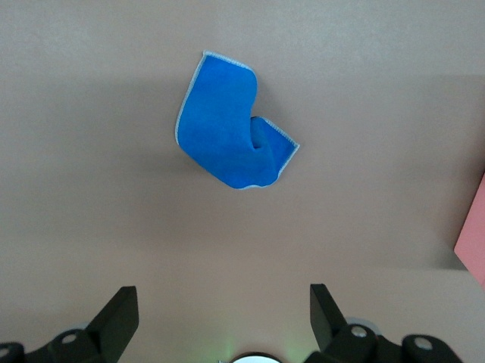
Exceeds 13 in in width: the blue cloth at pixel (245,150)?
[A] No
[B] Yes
[A] No

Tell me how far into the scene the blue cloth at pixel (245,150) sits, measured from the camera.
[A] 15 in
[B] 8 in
[A] 15 in

